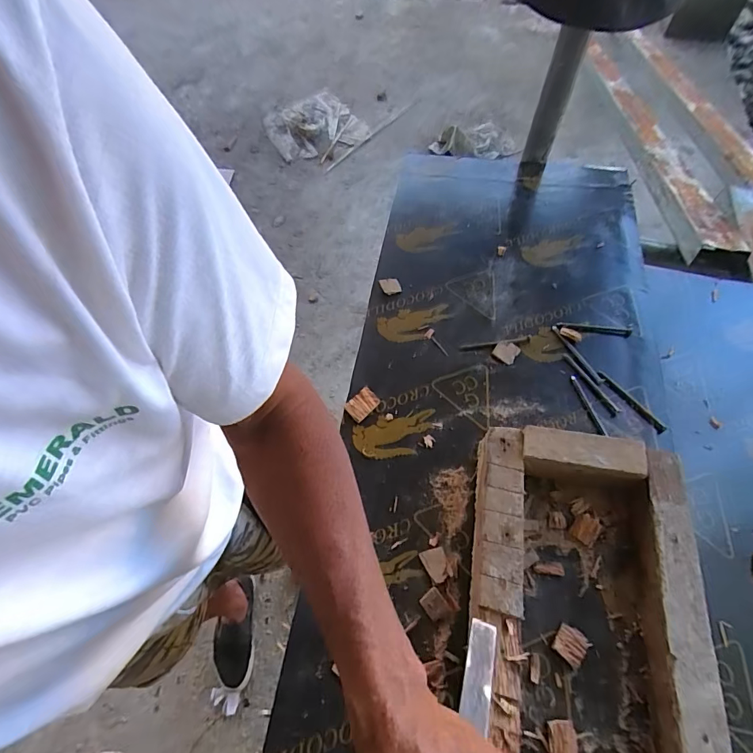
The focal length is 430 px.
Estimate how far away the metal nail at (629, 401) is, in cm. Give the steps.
Edge pixels: (600, 371), (664, 432)
True span ≈ 11.2 cm
Apparent span = √((664 - 600)² + (432 - 371)²) = 88 px
Distance = focal length × true span / apparent span = 430 × 11.2 / 88 = 54.7 cm
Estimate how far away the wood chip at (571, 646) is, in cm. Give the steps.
Edge pixels: (578, 630), (562, 659)
True span ≈ 3.2 cm
Apparent span = √((578 - 562)² + (659 - 630)²) = 33 px
Distance = focal length × true span / apparent span = 430 × 3.2 / 33 = 41.7 cm
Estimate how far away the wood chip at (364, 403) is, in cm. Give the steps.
Edge pixels: (350, 417), (375, 394)
True span ≈ 4.4 cm
Apparent span = √((375 - 350)² + (417 - 394)²) = 34 px
Distance = focal length × true span / apparent span = 430 × 4.4 / 34 = 55.6 cm
